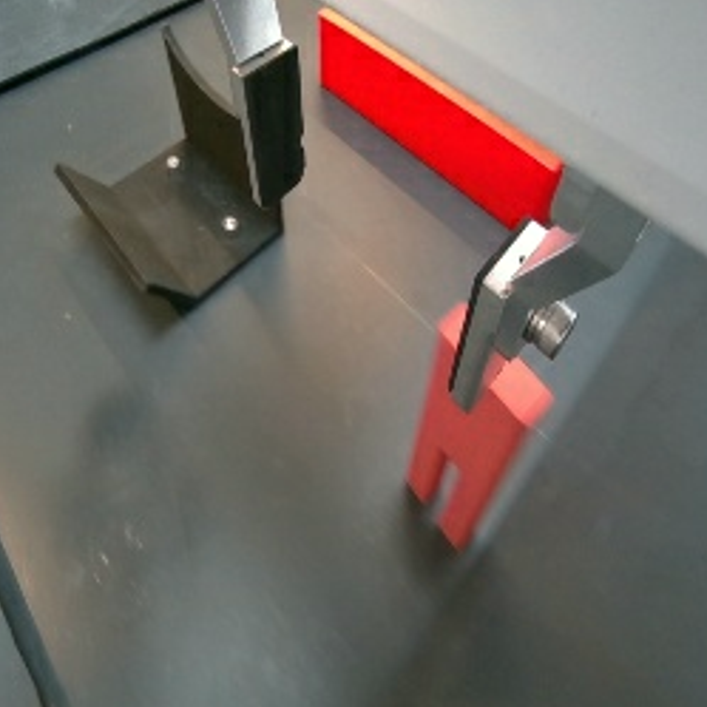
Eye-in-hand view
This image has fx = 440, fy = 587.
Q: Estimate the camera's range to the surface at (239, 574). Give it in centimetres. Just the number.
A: 22.0
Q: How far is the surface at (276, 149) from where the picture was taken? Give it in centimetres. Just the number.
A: 16.6
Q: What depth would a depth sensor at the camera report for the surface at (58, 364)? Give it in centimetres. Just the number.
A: 27.2
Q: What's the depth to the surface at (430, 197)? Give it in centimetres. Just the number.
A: 35.3
